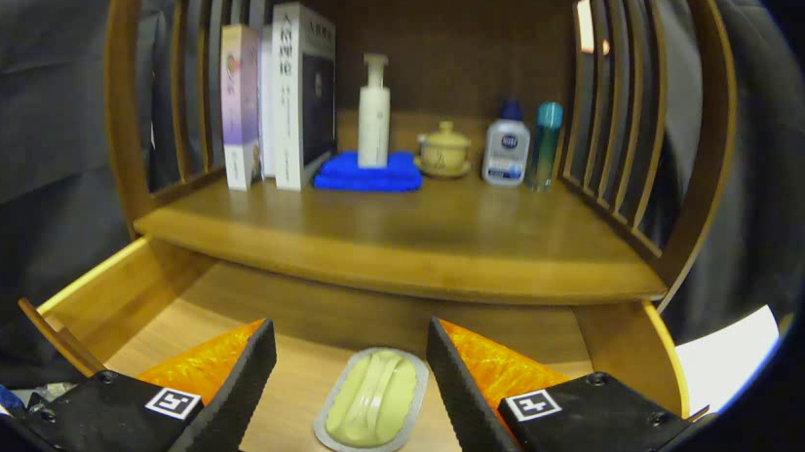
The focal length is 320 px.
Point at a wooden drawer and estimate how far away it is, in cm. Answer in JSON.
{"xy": [119, 303], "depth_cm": 24.5}
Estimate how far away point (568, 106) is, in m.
0.430
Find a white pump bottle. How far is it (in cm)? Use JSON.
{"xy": [373, 113], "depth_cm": 42.9}
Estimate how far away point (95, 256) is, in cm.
68.4
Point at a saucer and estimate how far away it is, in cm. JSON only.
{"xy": [436, 174], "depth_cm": 45.7}
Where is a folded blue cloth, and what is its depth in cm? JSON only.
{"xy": [367, 173], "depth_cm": 40.6}
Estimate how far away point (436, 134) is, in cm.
45.9
